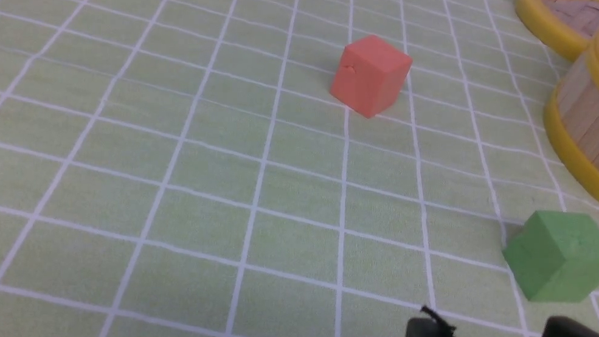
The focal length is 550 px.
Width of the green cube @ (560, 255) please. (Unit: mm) Probably around 52 mm.
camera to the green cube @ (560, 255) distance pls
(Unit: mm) The green cube @ (560, 255) sits about 269 mm away.
